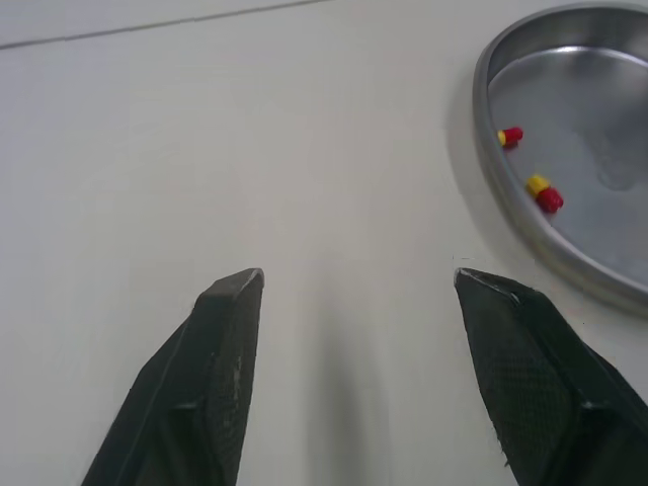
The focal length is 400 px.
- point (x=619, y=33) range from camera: 8.3 in
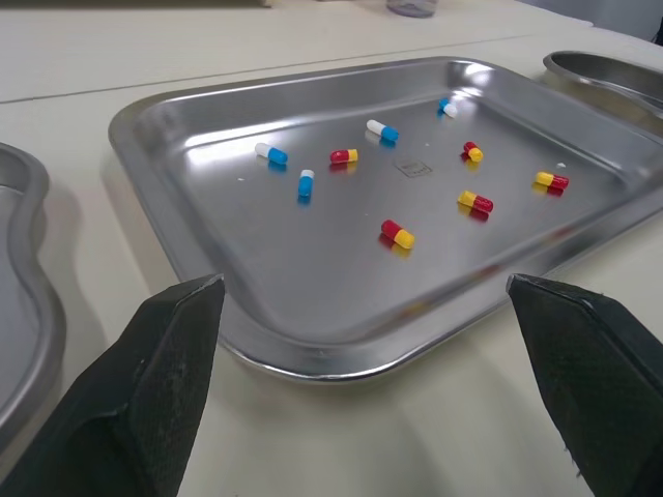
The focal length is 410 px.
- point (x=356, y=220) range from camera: 8.1 in
